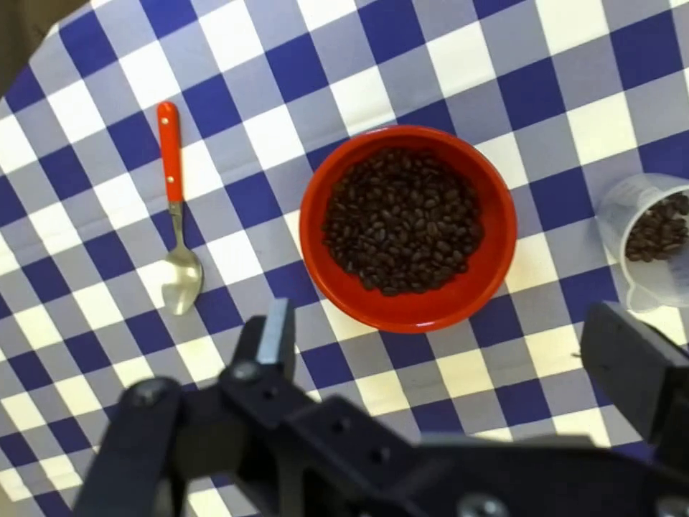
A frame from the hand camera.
Query: How far is the point at (264, 57) from me, looking through this camera?
Result: About 42.5 cm
Query: How far is the point at (272, 357) from me, looking through this camera?
Result: About 12.5 cm
Query: How far is the point at (532, 142) from me, looking through this camera?
Result: About 41.5 cm
Query: How far is the point at (140, 357) from me, looking through this camera?
Result: About 54.7 cm
Query: How far is the point at (190, 71) from me, looking through this camera?
Result: About 43.8 cm
Query: How far is the point at (158, 279) from me, looking through this camera?
Result: About 51.1 cm
